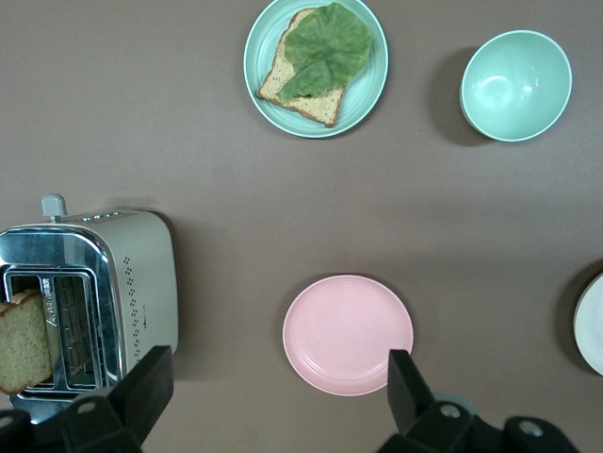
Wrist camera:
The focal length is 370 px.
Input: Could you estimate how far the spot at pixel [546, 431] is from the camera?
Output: 3.7 in
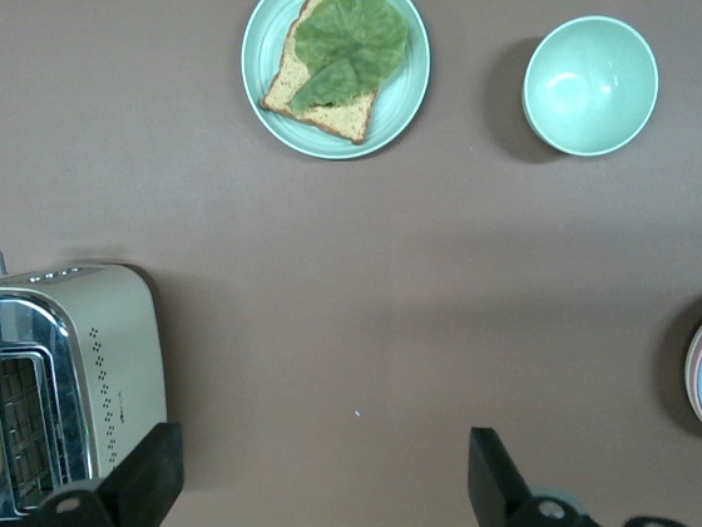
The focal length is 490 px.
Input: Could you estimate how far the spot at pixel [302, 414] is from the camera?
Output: 23.0 in
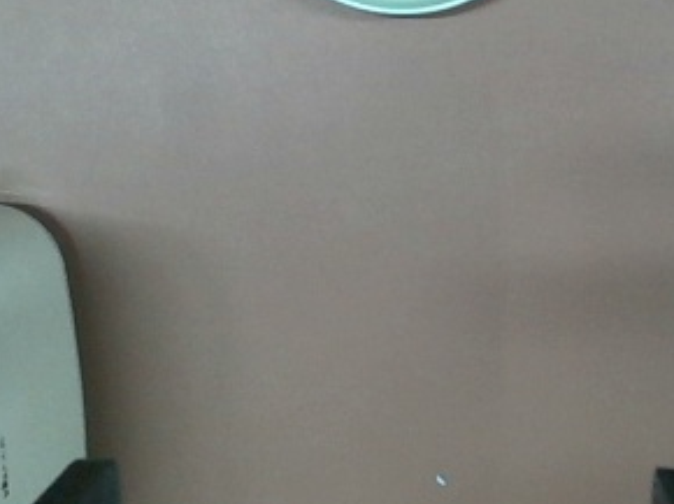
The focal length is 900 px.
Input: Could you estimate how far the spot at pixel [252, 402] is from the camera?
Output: 23.7 in
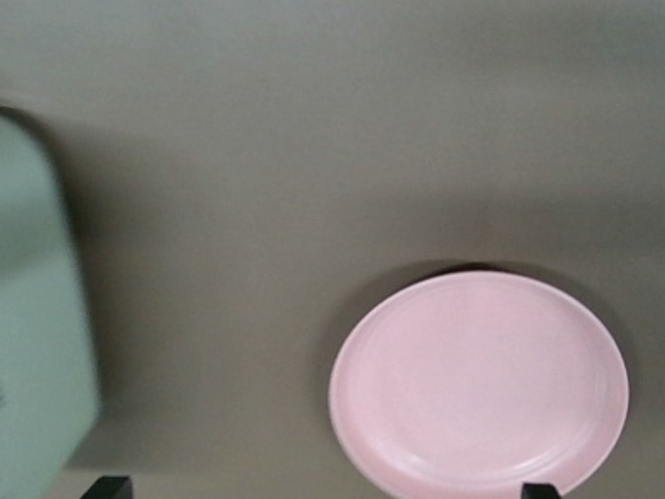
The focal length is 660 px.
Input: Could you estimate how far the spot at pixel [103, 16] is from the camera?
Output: 15.4 in
